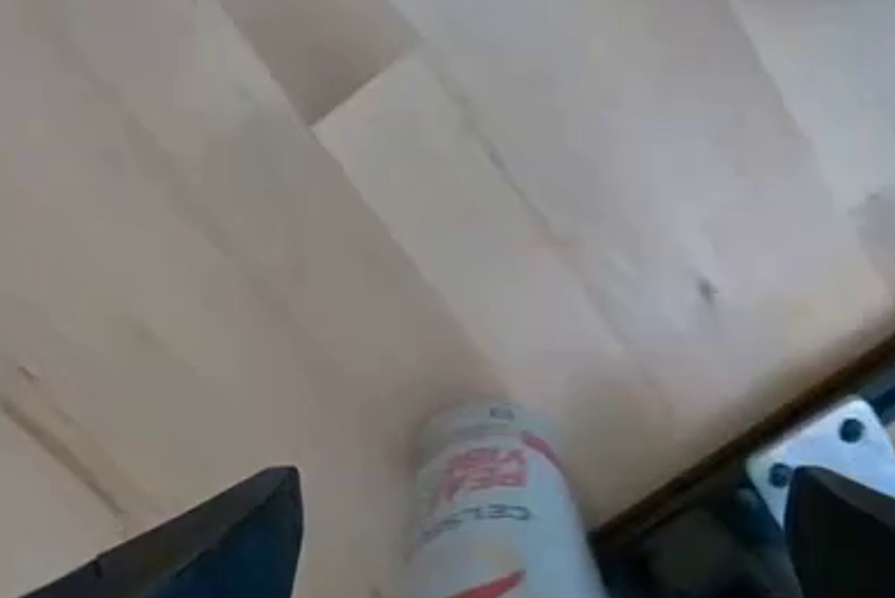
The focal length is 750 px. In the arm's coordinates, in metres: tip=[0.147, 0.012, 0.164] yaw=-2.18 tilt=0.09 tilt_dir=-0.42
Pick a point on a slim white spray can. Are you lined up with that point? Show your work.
Slim white spray can: at (490, 583)
Going straight down, the gripper lands at: (529, 298)
Offset right in the image: about -0.013 m
Offset up in the image: about -0.043 m
Image right, in the arm's axes = (cos(yaw), sin(yaw)) = (cos(-2.18), sin(-2.18)) = (-0.572, -0.820)
Image up, in the arm's axes = (-sin(yaw), cos(yaw)) = (0.820, -0.572)
Move = offset right * image right + offset up * image up = -0.013 * (-0.572, -0.820) + (-0.043) * (0.820, -0.572) = (-0.028, 0.035) m
New position = tip + move = (0.147, 0.012) + (-0.028, 0.035) = (0.119, 0.047) m
Distance to move = sqrt((-0.028)^2 + 0.035^2) = 0.045 m
Lined up (within 0.02 m)? 0.045 >= 0.02, so no
